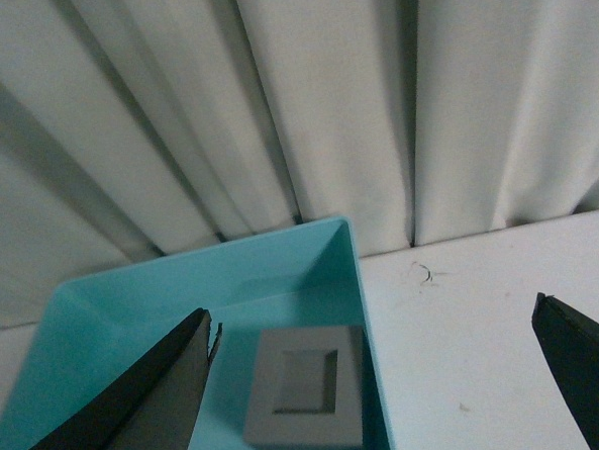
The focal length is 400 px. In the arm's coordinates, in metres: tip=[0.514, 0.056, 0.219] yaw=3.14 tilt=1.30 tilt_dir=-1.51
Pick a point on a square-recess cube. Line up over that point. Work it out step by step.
Square-recess cube: pixel (305, 386)
Going straight down, the gripper lands: below the picture
Offset right in the picture ~ -0.071 m
Offset up in the picture ~ 0.068 m
Picture right, in the arm's axes = (cos(yaw), sin(yaw)) = (cos(3.14), sin(3.14)) = (-1.000, 0.002)
Picture up, in the arm's axes = (-sin(yaw), cos(yaw)) = (-0.002, -1.000)
Move = offset right * picture right + offset up * picture up = -0.071 * (-1.000, 0.002) + 0.068 * (-0.002, -1.000) = (0.071, -0.068) m
New position = tip + move = (0.514, 0.056) + (0.071, -0.068) = (0.585, -0.012) m
Distance to move = sqrt(0.071**2 + (-0.068)**2) = 0.098 m
Already lined up (within 0.02 m)? 0.098 >= 0.02, so no
